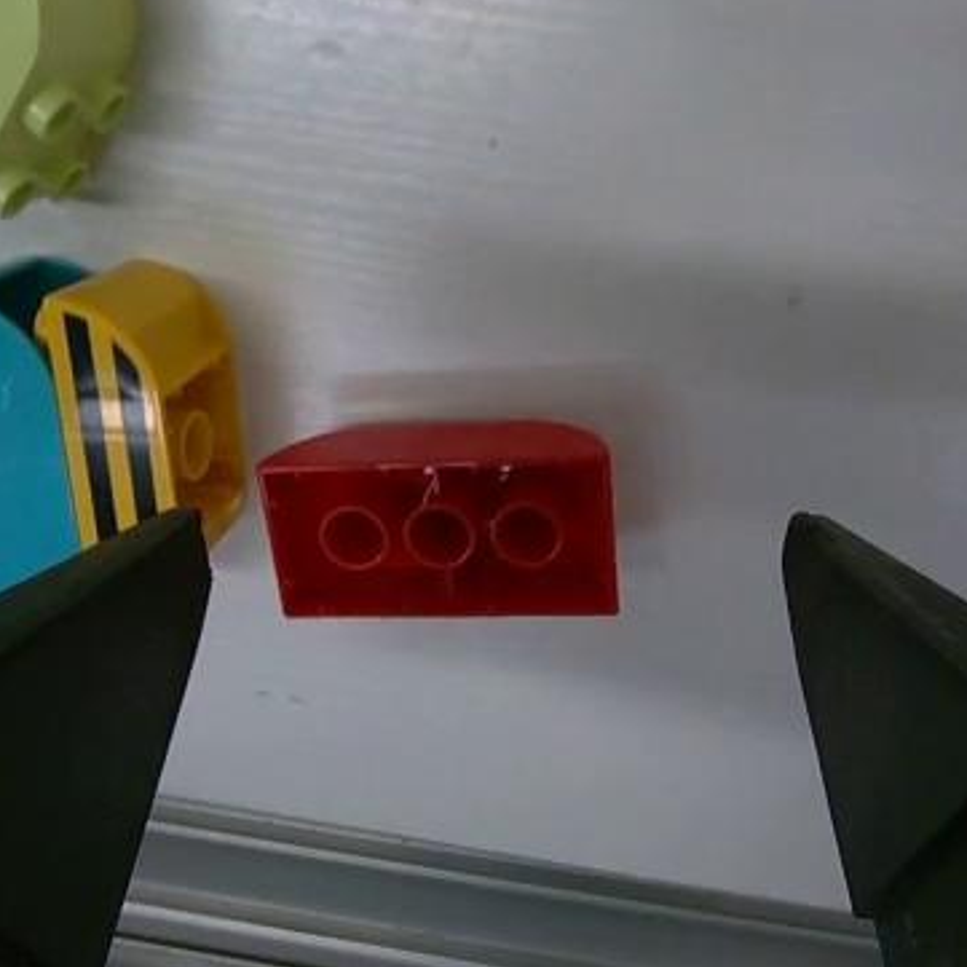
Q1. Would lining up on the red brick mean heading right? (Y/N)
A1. N

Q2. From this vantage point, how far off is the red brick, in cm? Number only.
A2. 19.1

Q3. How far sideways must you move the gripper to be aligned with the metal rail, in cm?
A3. 0.7 right

